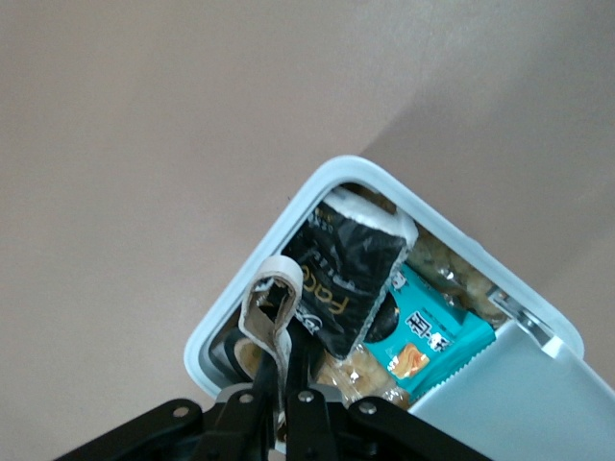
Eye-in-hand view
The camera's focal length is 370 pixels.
(1) Camera distance of the black packet located at [348, 279] (m)?
Solution: approx. 0.172 m
(2) What's the z-distance of the teal packet located at [430, 336] from the camera (m)?
Solution: approx. 0.190 m
(3) Where along the depth axis is point [577, 214], counting from the camera (m)?
Solution: approx. 0.258 m
(4) Ranking point [527, 129] and point [46, 275] by distance from the camera, which comes out farther?
Solution: point [46, 275]
(5) Where along the depth axis is point [99, 397], counting from the camera (m)?
Solution: approx. 0.383 m
(6) closer to camera: point [571, 134] or point [104, 150]?
Solution: point [571, 134]
